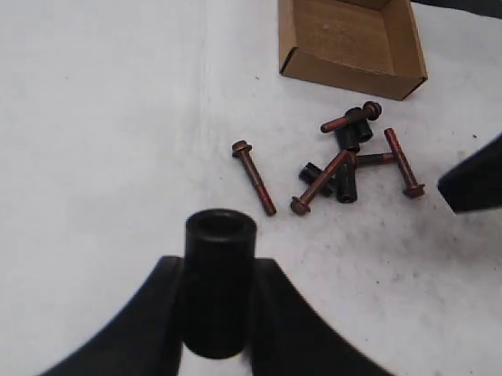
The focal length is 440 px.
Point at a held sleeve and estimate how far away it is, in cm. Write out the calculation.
Pixel: (221, 243)
Endpoints: (213, 358), (222, 209)
Size in pixels = √((222 − 213)² + (358 − 209)²) = 149 px
True size ≈ 3.7 cm
Depth = focal length × true size / size in pixels = 440 × 3.7 / 149 = 10.9 cm
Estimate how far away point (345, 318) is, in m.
0.364
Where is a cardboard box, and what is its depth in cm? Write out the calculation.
Pixel: (348, 72)
Endpoints: (279, 36), (418, 36)
Size in pixels = 418 − 279 = 139 px
True size ≈ 15.8 cm
Depth = focal length × true size / size in pixels = 440 × 15.8 / 139 = 50.0 cm
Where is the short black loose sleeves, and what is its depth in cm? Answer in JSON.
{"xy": [348, 181], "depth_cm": 41.3}
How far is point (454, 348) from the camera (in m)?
0.374
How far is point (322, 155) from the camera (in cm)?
44.2
